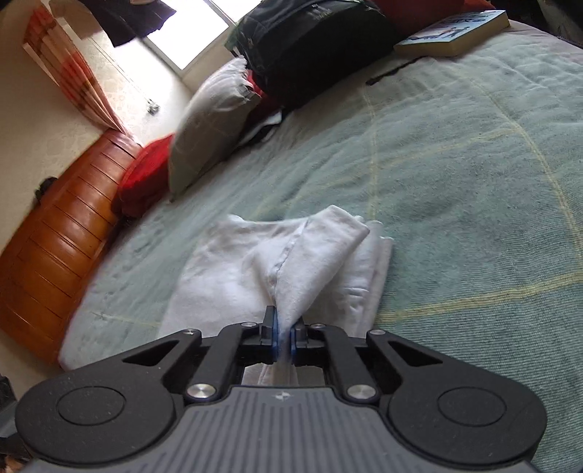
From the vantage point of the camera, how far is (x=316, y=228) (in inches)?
6.62

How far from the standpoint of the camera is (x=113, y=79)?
64.90 inches

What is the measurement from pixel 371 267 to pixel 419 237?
0.155 feet

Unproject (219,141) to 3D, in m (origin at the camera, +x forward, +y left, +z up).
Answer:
(0.713, 0.178, 0.306)

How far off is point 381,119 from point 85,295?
142.1 centimetres

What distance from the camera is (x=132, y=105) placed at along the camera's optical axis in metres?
1.799

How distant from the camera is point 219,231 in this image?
12.07 inches

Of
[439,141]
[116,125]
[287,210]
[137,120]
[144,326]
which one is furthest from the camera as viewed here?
[137,120]

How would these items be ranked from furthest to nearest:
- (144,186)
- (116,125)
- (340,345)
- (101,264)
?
(116,125)
(101,264)
(144,186)
(340,345)

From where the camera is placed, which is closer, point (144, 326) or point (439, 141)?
point (439, 141)

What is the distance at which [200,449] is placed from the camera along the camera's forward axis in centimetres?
3.8

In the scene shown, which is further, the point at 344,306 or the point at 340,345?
the point at 344,306

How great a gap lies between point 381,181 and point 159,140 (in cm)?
143.1

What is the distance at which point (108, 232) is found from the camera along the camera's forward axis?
1.348m

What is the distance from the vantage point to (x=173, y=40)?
6.488 feet

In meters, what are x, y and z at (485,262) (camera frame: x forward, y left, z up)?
(0.129, -0.121, -0.008)

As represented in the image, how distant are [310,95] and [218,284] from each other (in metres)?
0.514

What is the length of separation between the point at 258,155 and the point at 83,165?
148.1 cm

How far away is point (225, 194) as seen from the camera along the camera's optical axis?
492 millimetres

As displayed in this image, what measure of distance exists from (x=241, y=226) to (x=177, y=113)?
2.501 meters

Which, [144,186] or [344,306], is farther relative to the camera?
[144,186]

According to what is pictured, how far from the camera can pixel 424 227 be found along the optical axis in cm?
17.3

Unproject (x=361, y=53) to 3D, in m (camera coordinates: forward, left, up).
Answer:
(0.455, -0.172, 0.425)
